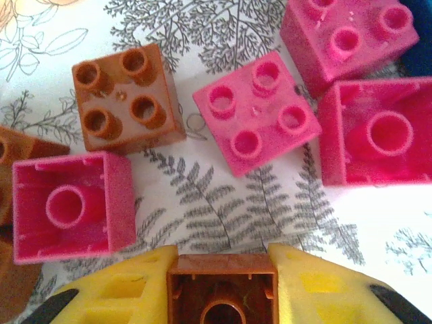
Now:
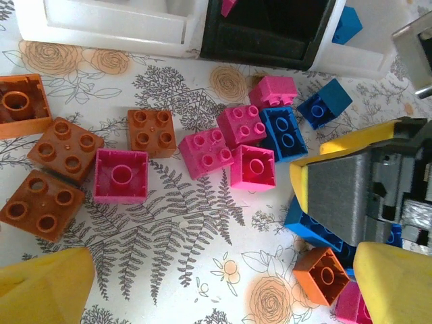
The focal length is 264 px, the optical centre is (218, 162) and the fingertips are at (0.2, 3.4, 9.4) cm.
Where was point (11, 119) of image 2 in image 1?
out of view
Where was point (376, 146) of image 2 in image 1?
out of view
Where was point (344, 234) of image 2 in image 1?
out of view
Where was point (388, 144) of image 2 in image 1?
out of view
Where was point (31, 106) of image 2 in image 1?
out of view
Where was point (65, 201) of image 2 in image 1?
out of view
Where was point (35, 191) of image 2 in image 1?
out of view
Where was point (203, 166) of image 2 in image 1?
[238, 157]
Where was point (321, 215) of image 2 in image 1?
out of view
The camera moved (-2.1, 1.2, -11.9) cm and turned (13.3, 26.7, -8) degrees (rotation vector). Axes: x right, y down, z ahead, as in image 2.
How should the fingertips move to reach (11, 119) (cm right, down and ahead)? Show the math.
Match in image 1: out of view, so can't triangulate
Depth ≈ 15.9 cm
Right of the camera ≈ -12.7 cm
Down from the camera ≈ -2.6 cm
From the fingertips = (right, down, depth) - fingertips = (-12.7, -2.6, 15.9) - (0.2, 3.4, 9.4) = (-12.9, -6.0, 6.5) cm
If I closed now, would that point be between the fingertips? no
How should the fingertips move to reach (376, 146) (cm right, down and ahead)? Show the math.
Match in image 1: out of view, so can't triangulate
Depth ≈ 14.1 cm
Right of the camera = (x - centre x) · depth / focal length = (376 - 218) · 14.1 / 264 = 8.4 cm
Down from the camera = (y - centre y) · depth / focal length = (146 - 162) · 14.1 / 264 = -0.9 cm
From the fingertips = (right, down, depth) - fingertips = (8.4, -0.9, 14.1) - (0.2, 3.4, 9.4) = (8.2, -4.3, 4.7) cm
If I closed now, would that point be between the fingertips? no
